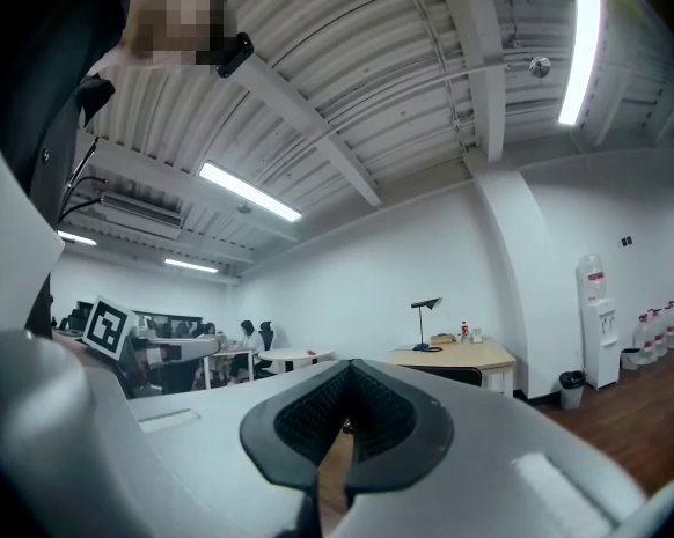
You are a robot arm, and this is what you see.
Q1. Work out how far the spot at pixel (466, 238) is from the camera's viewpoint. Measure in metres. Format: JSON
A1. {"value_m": 1.760}

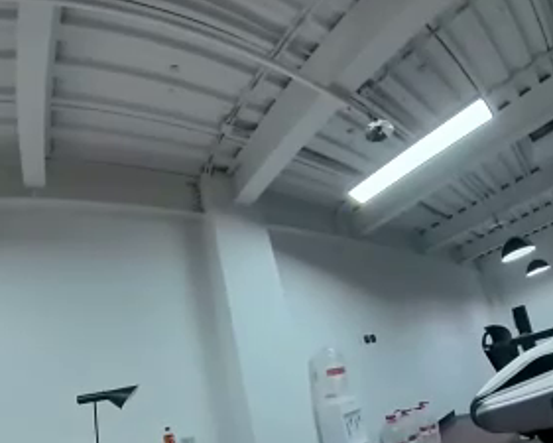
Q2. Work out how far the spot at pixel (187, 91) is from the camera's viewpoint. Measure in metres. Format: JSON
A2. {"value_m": 2.033}

